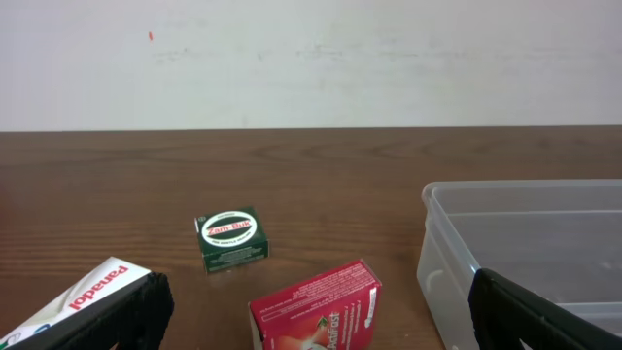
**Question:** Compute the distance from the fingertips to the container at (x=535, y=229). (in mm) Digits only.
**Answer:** 298

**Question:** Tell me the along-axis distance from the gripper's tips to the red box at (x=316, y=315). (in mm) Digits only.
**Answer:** 67

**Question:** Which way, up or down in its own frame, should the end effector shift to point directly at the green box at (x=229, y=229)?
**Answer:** down

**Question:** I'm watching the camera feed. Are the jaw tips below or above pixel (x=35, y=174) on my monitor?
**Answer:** below

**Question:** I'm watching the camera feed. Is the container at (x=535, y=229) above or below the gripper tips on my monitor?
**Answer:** above

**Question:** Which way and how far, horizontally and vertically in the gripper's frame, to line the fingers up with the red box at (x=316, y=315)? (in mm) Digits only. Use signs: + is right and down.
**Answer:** 2, 92

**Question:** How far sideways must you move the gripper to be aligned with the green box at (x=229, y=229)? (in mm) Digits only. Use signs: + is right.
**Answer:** -86

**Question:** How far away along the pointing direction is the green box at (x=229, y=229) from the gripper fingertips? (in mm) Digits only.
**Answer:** 195

